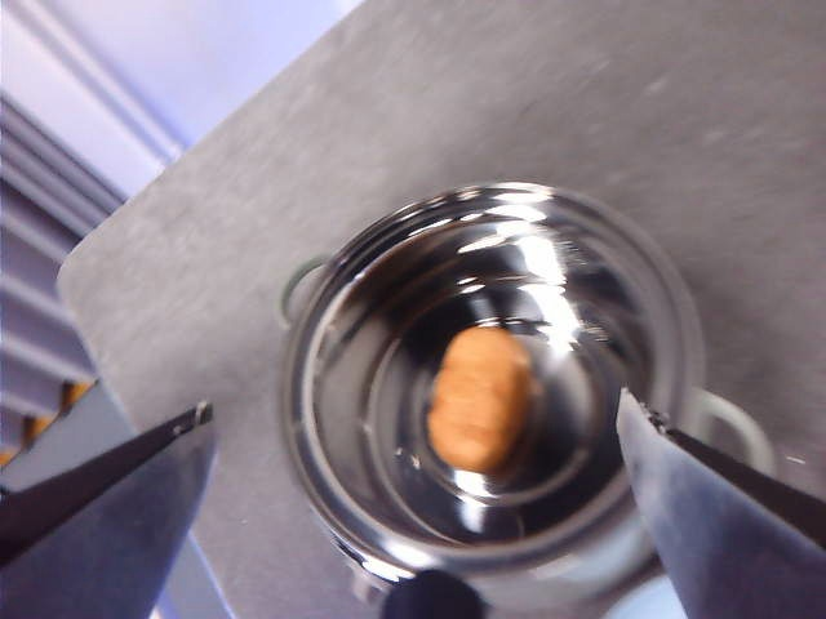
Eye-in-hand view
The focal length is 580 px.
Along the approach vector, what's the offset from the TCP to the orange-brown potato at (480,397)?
about 7.3 in
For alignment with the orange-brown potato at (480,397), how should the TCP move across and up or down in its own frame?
right: 1.4 in, then down: 4.0 in
